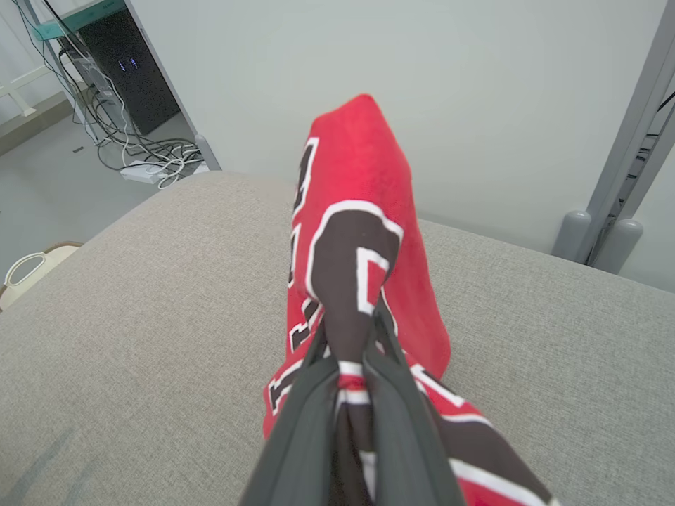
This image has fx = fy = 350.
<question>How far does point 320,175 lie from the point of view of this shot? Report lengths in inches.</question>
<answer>About 3.8 inches.</answer>
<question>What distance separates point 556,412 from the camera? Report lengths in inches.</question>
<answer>It's about 8.7 inches away.</answer>
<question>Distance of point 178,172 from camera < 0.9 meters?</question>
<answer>no</answer>
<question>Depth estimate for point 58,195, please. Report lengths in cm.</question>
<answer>Maybe 140.0 centimeters.</answer>
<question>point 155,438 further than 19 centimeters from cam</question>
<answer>yes</answer>
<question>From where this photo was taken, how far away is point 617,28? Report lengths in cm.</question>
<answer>It's roughly 37.9 centimeters from the lens.</answer>
